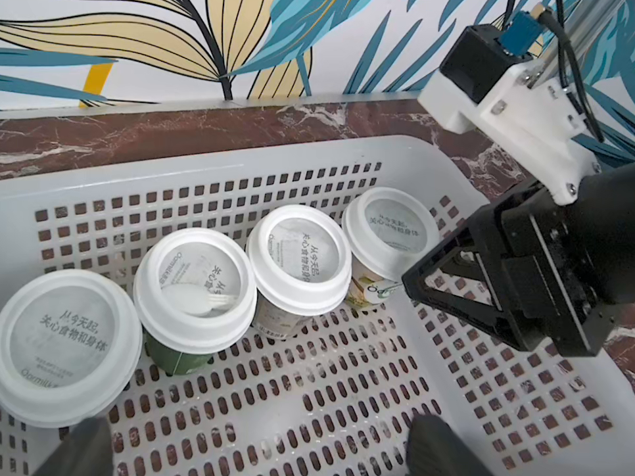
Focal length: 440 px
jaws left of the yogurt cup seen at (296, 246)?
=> Yes.
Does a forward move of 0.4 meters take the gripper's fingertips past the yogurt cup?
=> Yes.
